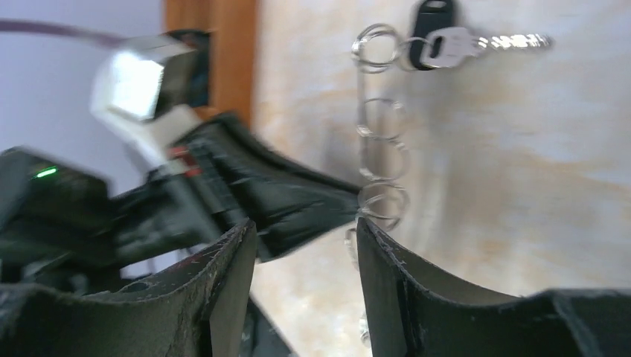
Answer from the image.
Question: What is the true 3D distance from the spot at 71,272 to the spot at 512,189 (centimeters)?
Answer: 28.7 cm

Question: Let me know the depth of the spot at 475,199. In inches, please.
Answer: 6.7 in

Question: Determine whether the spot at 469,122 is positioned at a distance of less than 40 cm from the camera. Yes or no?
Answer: yes

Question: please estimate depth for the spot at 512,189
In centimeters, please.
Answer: 15.6 cm

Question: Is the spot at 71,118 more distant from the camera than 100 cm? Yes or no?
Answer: no

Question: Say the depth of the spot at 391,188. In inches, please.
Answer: 8.6 in

